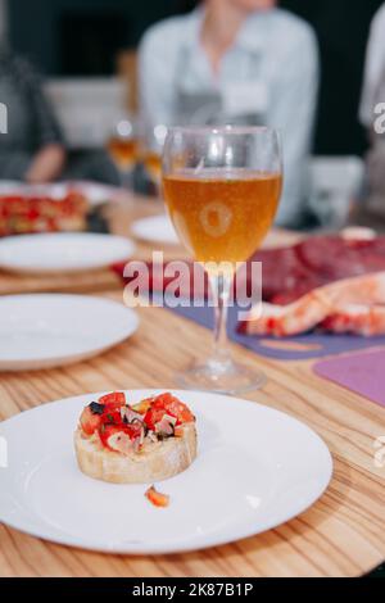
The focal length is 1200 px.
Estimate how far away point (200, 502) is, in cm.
65.2
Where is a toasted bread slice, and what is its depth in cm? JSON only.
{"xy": [137, 462], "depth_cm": 66.5}
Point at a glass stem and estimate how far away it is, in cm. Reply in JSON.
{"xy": [220, 320], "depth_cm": 85.0}
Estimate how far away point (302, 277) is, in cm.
102.0
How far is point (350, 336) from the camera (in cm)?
92.9
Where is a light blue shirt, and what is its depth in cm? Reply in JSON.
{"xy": [243, 66], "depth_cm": 287.0}
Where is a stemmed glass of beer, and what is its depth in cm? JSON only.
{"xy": [222, 223], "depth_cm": 83.1}
